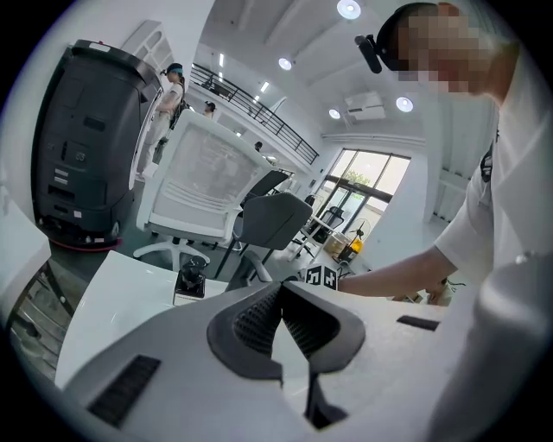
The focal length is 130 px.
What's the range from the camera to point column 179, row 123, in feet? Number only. 1.0
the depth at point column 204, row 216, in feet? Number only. 2.0
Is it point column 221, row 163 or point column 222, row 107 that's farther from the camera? point column 222, row 107
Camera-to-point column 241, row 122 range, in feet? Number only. 13.6
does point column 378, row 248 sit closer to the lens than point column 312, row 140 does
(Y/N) Y
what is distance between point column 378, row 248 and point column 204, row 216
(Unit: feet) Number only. 13.6
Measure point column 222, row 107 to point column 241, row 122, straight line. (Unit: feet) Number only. 2.9
